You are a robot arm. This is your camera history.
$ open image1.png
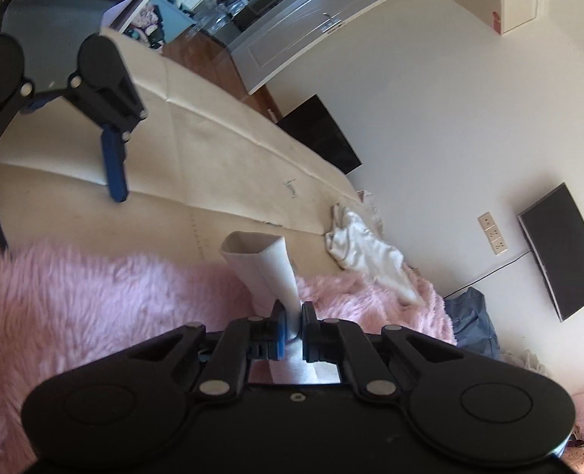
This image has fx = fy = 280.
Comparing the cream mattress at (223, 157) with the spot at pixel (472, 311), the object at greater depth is the spot at pixel (472, 311).
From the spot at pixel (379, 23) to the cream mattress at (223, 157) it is 2.32 m.
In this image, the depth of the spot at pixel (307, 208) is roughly 0.53 m.
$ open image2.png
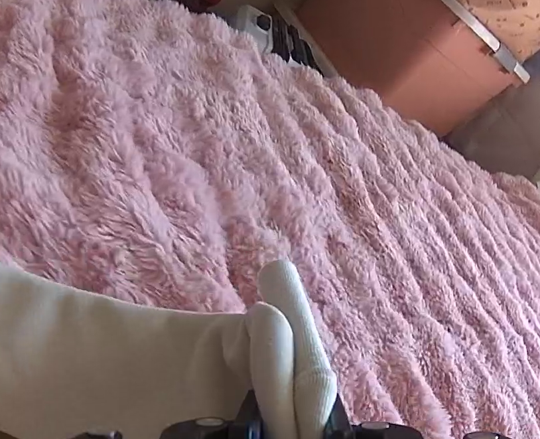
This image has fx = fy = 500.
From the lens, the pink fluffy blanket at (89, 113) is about 0.36 m away.
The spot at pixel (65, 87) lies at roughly 0.38 m from the camera.
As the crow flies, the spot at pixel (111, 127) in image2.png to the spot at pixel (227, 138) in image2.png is 0.14 m.
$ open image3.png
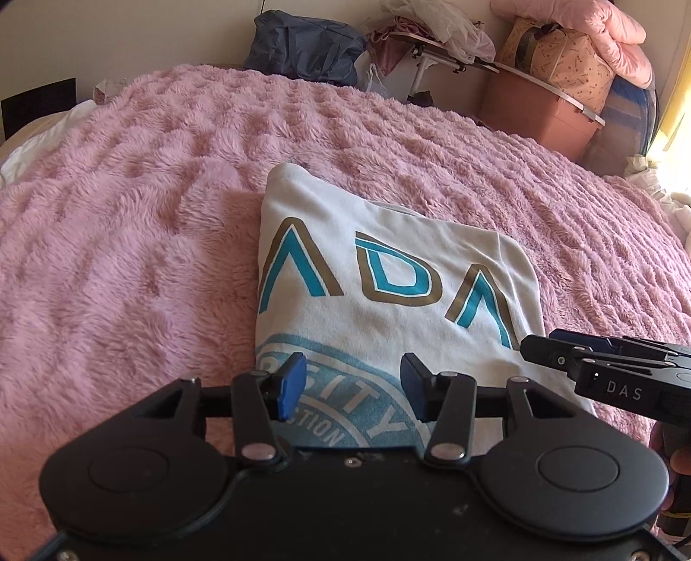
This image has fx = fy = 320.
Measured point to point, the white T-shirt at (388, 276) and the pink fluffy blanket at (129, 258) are 0.19 m apart.
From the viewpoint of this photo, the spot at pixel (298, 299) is 0.17 m away.
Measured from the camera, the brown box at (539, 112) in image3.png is 1.07 m away.
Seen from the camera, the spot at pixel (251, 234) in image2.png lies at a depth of 0.38 m.
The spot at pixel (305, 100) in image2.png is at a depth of 0.68 m.
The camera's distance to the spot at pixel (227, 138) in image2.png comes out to 0.48 m.
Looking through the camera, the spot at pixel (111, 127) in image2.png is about 0.36 m away.
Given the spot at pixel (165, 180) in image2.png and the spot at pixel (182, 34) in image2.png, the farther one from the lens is the spot at pixel (182, 34) in image2.png.
